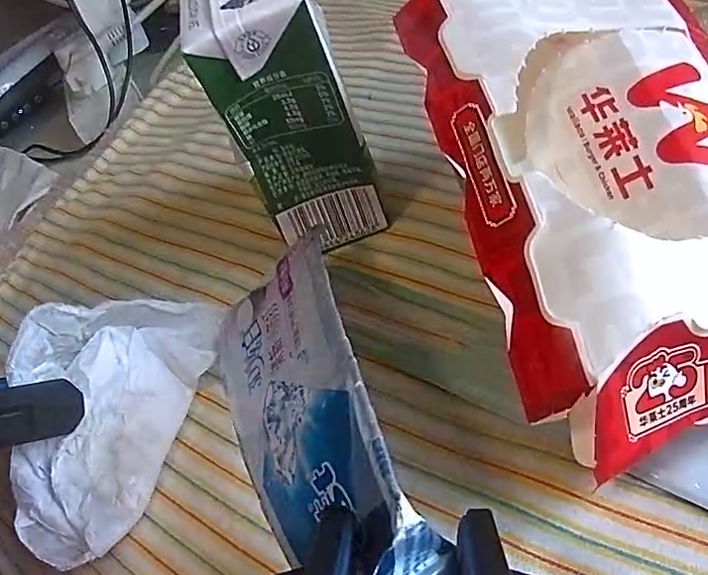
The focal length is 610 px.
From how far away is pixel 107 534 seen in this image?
17.1 cm

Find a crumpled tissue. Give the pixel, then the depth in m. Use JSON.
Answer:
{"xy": [106, 409], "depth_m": 0.181}

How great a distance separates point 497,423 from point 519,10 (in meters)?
0.116

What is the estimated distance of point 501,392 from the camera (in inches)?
6.50

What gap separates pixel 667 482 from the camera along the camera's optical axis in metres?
0.130

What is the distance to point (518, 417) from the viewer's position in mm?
158

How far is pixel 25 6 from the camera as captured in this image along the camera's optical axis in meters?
0.544

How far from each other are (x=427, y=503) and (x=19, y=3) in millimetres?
660

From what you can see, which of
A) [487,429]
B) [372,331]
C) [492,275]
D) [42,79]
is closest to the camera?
[492,275]

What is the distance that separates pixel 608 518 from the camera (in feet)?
0.427

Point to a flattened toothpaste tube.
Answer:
[309,409]

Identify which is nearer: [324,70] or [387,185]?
[324,70]

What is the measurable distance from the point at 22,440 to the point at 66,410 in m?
0.018

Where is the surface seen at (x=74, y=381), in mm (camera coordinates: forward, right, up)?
(179, -89, -27)

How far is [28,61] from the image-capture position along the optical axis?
0.425 m

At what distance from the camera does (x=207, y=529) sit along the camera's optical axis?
165 mm

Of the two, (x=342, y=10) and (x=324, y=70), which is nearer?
(x=324, y=70)

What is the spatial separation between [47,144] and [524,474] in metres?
0.410

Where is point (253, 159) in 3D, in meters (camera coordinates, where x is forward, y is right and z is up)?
(0.197, -0.033, 0.042)
